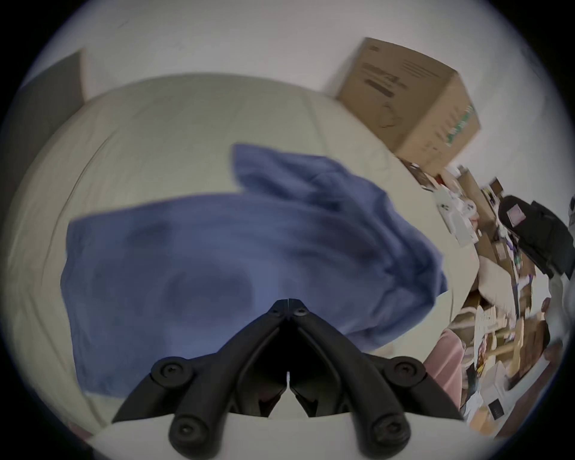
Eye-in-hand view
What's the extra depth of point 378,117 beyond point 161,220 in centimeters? about 44.4 centimetres
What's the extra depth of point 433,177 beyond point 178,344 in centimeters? about 63.4 centimetres
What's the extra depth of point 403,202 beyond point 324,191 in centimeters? about 11.5 centimetres
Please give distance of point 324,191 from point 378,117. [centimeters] about 69.1 centimetres
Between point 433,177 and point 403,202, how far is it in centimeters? about 73.9 centimetres
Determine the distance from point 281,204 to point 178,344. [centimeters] about 19.3 centimetres
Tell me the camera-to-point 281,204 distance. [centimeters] about 21.3 centimetres
